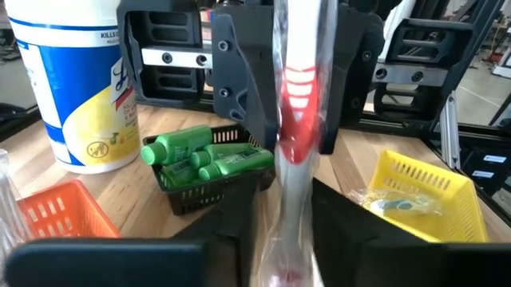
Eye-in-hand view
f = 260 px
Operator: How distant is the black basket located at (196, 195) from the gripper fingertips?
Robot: Right now, the black basket is 19.4 centimetres from the gripper tips.
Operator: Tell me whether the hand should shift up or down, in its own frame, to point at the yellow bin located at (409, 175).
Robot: For pointing at the yellow bin located at (409, 175), the required vertical shift in the gripper's own frame is down.
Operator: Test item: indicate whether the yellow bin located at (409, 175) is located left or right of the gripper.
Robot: To bring the tool in line with the yellow bin, nudge it right.
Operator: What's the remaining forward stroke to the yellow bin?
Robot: Only counting the approach direction, the yellow bin is forward of the fingertip plane by 23.3 centimetres.
